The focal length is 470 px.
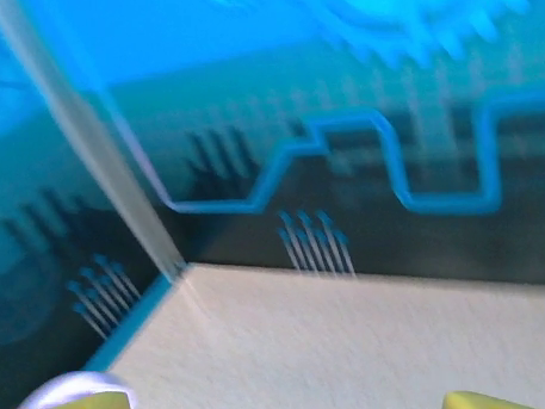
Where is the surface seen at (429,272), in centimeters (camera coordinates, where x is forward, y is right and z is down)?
(71.0, 24.3, 10.5)

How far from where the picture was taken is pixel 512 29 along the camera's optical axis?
1.542ft

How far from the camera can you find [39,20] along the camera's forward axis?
30.91 inches

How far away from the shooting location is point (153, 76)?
2.435ft

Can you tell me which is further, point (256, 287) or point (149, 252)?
point (149, 252)

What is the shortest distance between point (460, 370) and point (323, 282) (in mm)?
289

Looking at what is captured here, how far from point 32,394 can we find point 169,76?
58.7 centimetres

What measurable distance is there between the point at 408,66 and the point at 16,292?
700 mm

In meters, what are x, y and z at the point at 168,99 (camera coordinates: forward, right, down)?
(0.756, -0.164, -0.165)

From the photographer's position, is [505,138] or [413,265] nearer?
[505,138]

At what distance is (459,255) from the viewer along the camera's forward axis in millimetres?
664

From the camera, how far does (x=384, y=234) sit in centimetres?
70.9

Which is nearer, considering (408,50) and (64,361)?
(408,50)

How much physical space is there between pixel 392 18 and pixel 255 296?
0.52m

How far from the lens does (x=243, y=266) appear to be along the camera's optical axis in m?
0.94

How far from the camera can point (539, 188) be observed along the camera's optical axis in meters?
0.55

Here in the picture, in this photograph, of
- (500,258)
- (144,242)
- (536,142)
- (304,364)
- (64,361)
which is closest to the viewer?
(536,142)

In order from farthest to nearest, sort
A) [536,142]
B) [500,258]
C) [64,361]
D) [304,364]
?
[64,361], [304,364], [500,258], [536,142]

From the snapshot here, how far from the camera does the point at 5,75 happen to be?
77.5cm

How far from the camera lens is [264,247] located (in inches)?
34.14

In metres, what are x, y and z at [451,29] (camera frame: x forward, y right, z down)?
(0.496, 0.186, -0.182)

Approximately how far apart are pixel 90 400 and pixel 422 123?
1.812 feet

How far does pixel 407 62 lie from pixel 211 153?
359 millimetres
